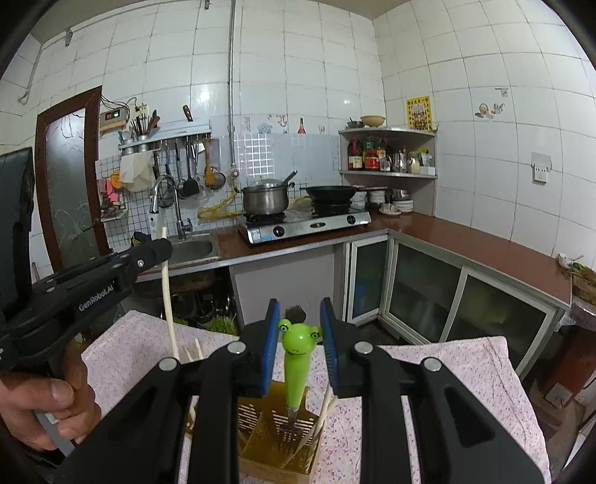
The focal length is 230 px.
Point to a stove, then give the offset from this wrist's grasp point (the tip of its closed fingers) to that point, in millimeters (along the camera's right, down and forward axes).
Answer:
(303, 223), offset (24, -141, 1010)

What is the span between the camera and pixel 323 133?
1.573m

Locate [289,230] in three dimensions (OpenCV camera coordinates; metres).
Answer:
(-0.045, -0.071, 1.107)

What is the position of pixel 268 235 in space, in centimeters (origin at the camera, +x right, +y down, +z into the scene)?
(-14.3, -4.4, 106.6)

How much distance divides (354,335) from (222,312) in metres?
1.399

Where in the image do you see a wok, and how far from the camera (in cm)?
(329,194), 127.9 cm

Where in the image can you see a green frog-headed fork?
(297, 369)

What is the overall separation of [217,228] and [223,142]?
1.849 ft

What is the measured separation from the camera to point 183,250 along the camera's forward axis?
109.1 centimetres

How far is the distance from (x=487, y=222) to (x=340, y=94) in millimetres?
1446

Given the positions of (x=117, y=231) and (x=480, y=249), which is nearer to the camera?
(x=480, y=249)

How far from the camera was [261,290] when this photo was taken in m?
1.115

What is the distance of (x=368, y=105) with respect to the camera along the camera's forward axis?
5.416ft

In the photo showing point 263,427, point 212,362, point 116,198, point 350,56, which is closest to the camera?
point 212,362

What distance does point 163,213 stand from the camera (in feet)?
4.107

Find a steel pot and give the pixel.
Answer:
(266, 199)

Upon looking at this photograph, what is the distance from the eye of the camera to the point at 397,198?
1.685 m

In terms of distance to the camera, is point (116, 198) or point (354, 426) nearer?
point (354, 426)

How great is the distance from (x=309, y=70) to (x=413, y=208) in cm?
138.4

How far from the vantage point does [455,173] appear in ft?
4.223

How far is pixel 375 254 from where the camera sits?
1.319 metres
